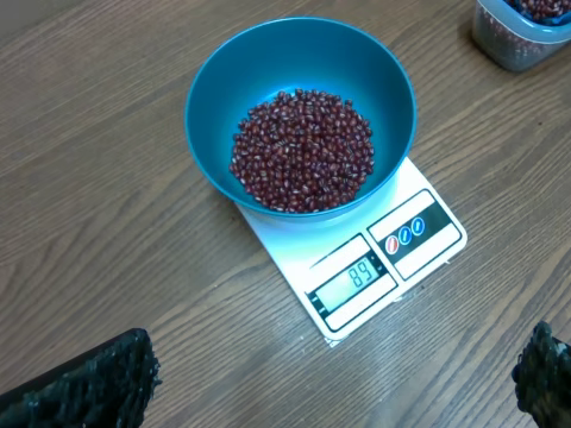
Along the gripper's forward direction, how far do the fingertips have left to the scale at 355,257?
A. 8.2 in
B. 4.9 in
A
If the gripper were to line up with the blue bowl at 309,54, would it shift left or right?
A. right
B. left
B
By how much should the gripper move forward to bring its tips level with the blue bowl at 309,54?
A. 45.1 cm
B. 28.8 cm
B
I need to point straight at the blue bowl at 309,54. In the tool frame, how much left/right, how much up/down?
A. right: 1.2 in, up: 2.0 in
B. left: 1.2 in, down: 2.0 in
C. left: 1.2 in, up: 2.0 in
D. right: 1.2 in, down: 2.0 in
C
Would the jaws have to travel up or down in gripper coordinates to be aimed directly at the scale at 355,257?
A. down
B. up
A
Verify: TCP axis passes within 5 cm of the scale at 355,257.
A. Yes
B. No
B
